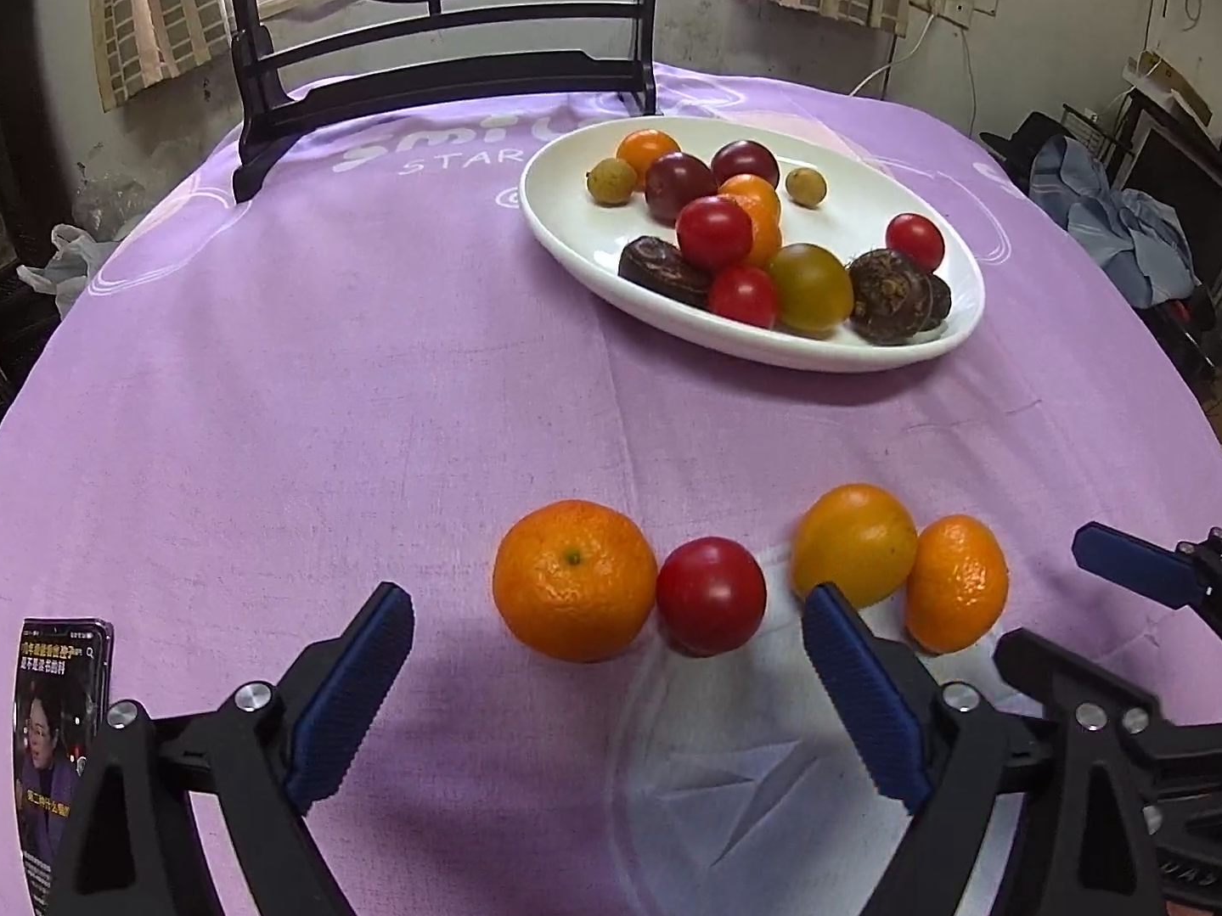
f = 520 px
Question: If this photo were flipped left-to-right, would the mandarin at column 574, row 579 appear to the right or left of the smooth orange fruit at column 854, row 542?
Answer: Right.

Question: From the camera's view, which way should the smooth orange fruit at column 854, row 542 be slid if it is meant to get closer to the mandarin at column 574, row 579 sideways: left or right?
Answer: Left.

